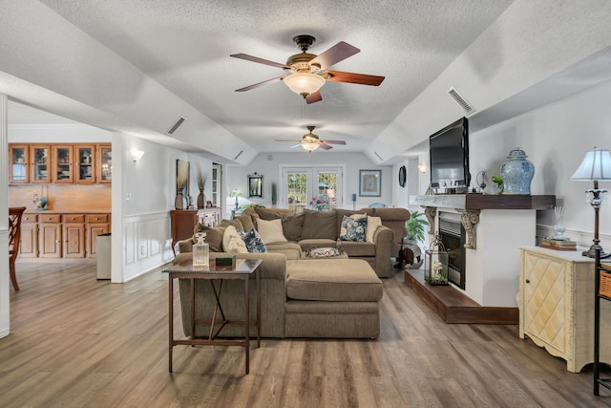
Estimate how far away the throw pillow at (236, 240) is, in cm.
367.5
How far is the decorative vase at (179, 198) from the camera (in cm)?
717.2
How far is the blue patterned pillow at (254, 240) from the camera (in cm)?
417.2
